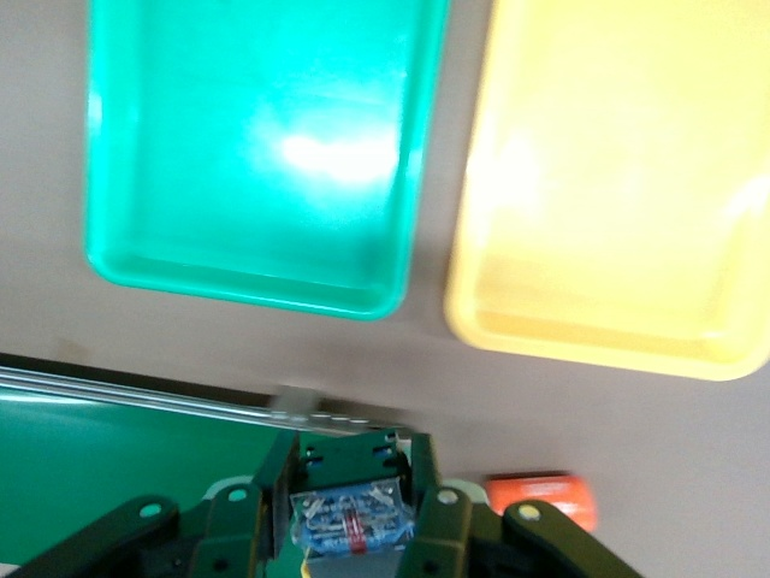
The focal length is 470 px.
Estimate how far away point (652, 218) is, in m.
0.377
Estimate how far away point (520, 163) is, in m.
0.370
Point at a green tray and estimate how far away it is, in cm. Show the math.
Location: (258, 127)
Opposite edges: (88, 150), (422, 160)
Span in the image = √((422 − 88)² + (160 − 150)²) = 334 px
Physical span ≈ 25.3 cm
Depth = focal length × physical span ÷ span in the image = 470 × 25.3 ÷ 334 = 35.6 cm
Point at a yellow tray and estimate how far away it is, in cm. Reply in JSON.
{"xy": [614, 240], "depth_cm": 38.1}
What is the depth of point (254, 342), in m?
0.402
